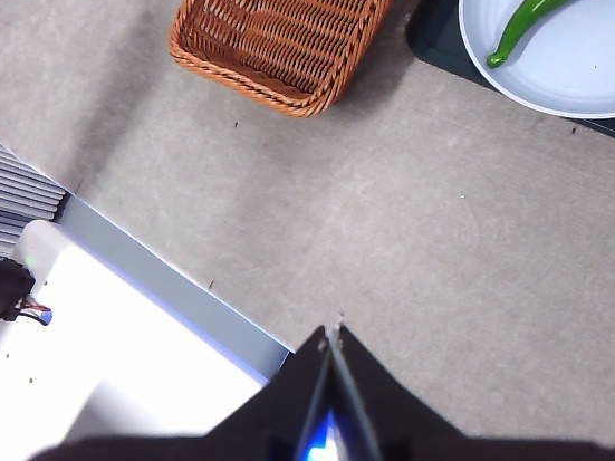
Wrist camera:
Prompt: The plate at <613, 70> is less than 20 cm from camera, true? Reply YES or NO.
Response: NO

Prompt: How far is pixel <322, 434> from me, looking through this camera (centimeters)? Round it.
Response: about 11 cm

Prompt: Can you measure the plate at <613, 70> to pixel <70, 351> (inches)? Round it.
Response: about 22 in

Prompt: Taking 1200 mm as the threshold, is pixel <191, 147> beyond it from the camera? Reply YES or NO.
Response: NO

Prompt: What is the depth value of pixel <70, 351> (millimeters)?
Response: about 542 mm

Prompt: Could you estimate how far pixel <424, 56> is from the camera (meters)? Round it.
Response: about 0.42 m

